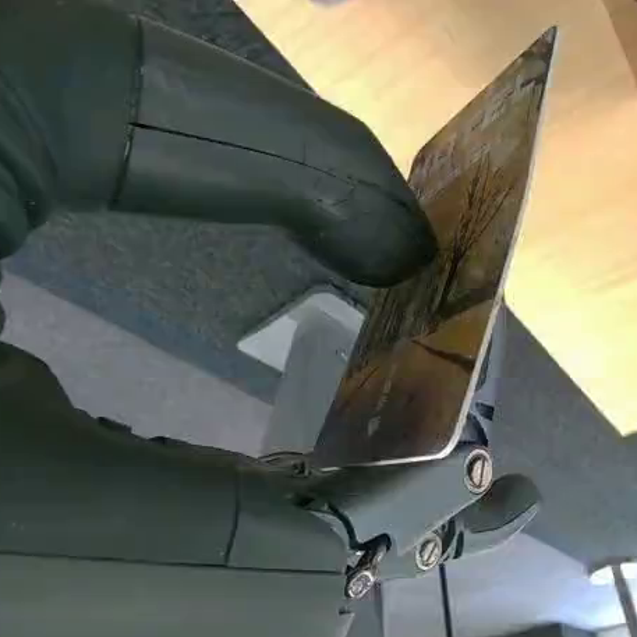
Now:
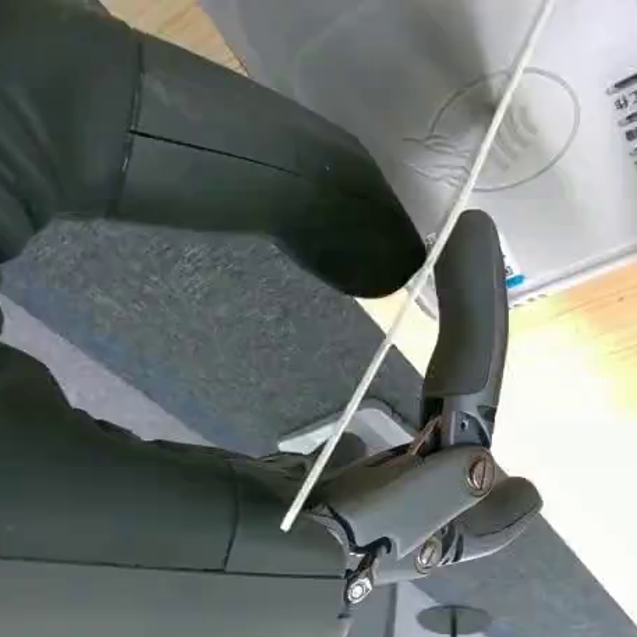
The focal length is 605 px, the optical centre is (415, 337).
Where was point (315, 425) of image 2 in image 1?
[270, 319]
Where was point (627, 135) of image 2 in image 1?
out of view
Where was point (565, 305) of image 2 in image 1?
[438, 9]
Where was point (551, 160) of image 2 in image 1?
out of view
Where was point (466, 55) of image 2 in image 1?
out of view
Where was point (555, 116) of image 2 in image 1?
out of view
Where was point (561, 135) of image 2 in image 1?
out of view
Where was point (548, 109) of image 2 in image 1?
out of view
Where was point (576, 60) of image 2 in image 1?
out of view
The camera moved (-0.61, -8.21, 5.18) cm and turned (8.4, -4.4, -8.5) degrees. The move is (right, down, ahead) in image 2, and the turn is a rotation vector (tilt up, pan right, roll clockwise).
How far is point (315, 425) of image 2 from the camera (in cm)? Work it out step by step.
Match in image 1: (270, 319)
Lens distortion: small
Without the rotation = (270, 319) rotated by (-8.4, 4.4, 8.5) degrees = (315, 390)
Disparity in y = 390 - 425 = -35 px
Pixels from centre = 390 - 337 = 53 px
Depth = (focal length * move down - pixels from centre * move ahead) / disparity = (605 * (-8.21) - 53 * 5.18) / (-35) = (-4967.05 - 274.54) / (-35) = -5241.59 / (-35) = 149.8 cm
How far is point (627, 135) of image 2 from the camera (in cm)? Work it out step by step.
Match in image 1: out of view, so can't triangulate
Depth: about 13.2 cm
